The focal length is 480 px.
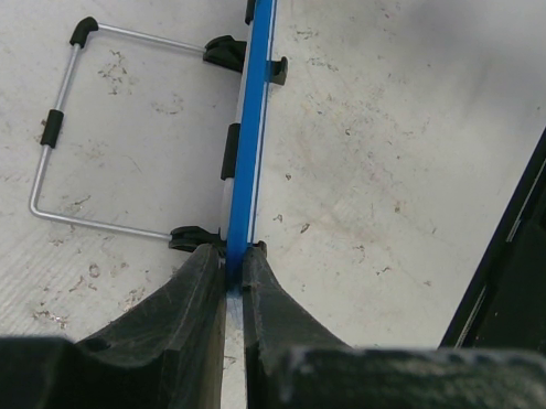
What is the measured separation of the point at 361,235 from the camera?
0.41 metres

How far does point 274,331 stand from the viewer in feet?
0.27

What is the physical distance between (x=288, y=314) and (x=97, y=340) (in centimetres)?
3.4

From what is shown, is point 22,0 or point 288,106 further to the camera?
point 288,106

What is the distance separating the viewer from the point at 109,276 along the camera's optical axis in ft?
1.05

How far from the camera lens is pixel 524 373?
0.114 feet

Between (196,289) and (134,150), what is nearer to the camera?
(196,289)

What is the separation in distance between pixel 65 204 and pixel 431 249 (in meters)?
0.31

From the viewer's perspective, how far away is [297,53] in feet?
1.42

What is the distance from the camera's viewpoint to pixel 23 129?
1.055 feet

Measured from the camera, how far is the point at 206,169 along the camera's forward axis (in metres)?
0.37

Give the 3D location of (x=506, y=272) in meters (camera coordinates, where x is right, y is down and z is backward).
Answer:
(0.220, 0.064, -0.461)

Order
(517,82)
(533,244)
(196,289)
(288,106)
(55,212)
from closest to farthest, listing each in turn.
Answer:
(196,289) → (55,212) → (288,106) → (533,244) → (517,82)

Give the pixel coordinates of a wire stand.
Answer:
[52,129]

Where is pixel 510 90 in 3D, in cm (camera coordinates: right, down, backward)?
(25.9, -12.4, -53.3)

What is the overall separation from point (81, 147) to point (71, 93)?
4.3 cm

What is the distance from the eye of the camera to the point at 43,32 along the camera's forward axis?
344mm

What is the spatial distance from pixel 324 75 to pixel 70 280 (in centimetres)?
27.9
